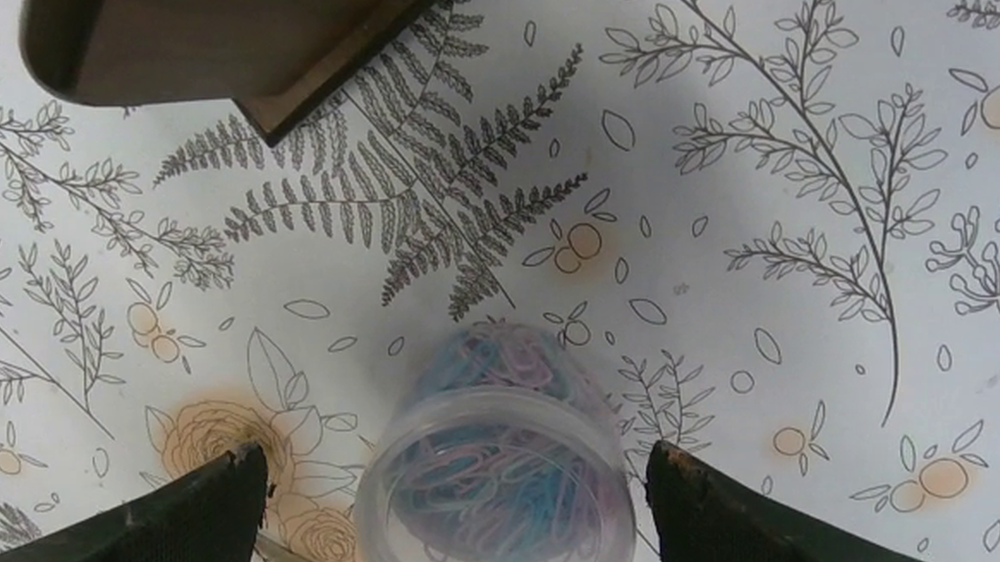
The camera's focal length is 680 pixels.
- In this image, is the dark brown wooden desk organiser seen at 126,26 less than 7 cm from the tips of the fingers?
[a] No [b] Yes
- a
